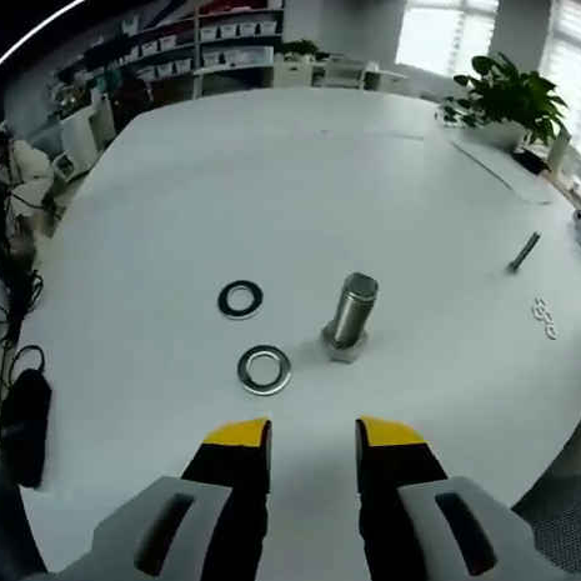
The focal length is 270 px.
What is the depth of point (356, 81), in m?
2.069
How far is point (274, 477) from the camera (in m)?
0.137
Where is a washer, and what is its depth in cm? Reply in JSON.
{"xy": [261, 350], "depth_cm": 18.3}
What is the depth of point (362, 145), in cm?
40.5
